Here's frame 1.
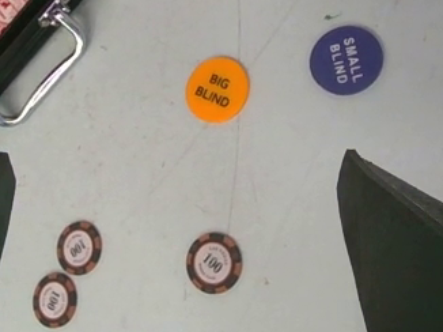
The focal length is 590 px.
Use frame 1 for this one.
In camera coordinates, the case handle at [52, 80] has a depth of 19.5 inches.
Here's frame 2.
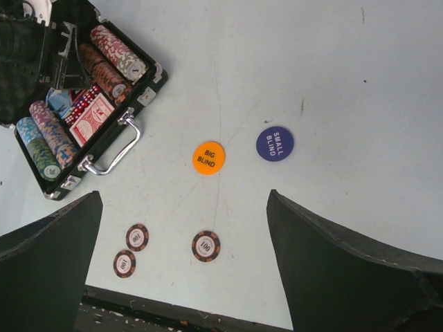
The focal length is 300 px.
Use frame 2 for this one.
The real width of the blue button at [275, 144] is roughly 1.9 inches.
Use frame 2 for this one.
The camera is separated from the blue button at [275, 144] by 15.3 inches.
